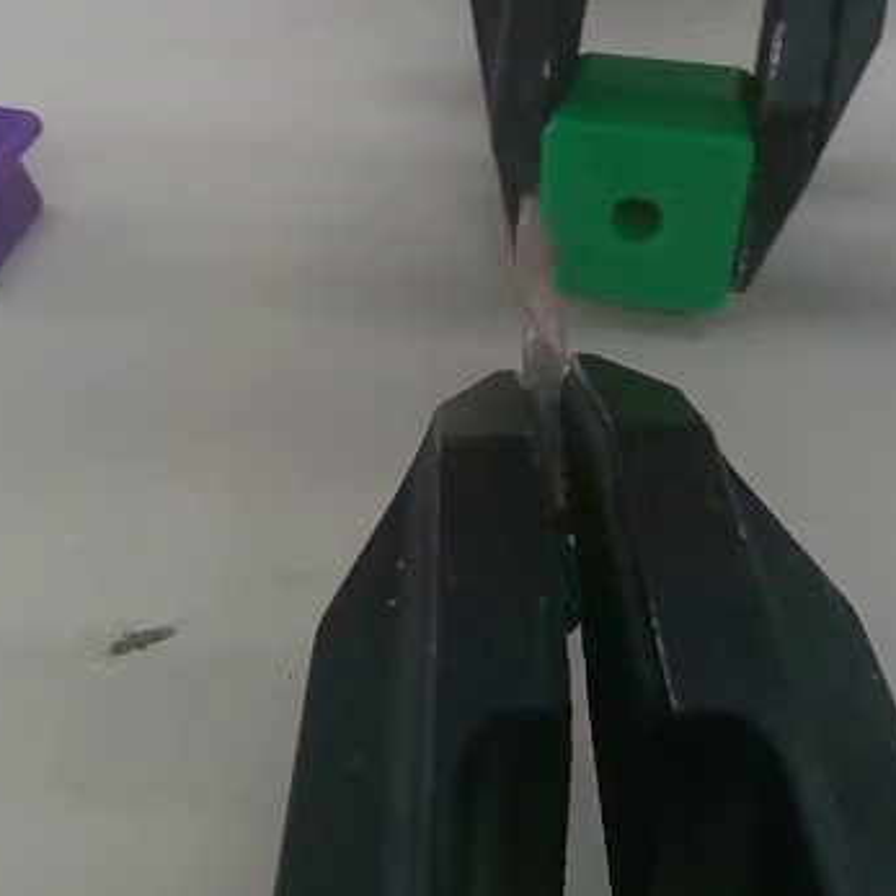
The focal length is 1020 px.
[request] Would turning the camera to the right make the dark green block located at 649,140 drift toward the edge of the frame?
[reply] no
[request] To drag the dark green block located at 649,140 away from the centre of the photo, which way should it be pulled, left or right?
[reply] right
